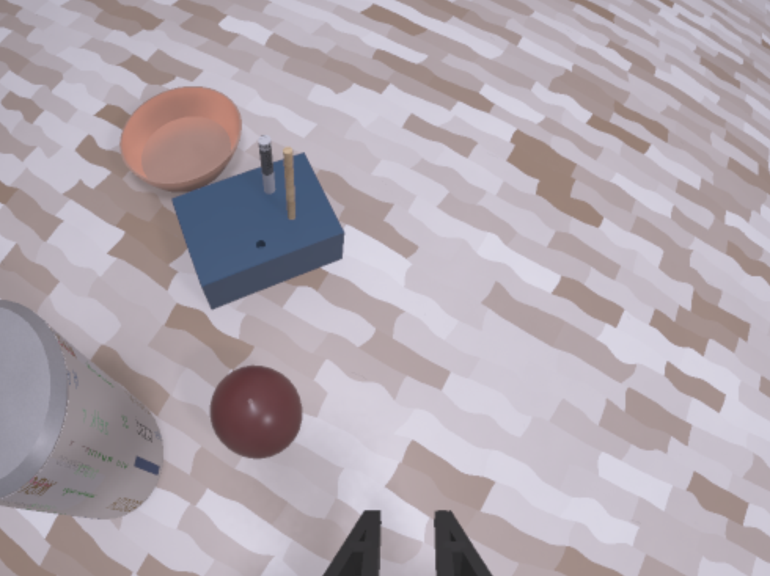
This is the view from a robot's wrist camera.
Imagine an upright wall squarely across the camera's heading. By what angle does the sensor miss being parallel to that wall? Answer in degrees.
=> 65°
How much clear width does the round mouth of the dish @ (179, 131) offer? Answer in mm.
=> 71 millimeters
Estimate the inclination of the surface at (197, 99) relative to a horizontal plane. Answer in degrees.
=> 69°
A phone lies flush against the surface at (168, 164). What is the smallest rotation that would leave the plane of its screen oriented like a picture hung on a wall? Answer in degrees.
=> 90°
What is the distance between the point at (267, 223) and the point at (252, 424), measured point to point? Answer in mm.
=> 104 millimeters
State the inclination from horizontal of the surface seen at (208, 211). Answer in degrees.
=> 0°
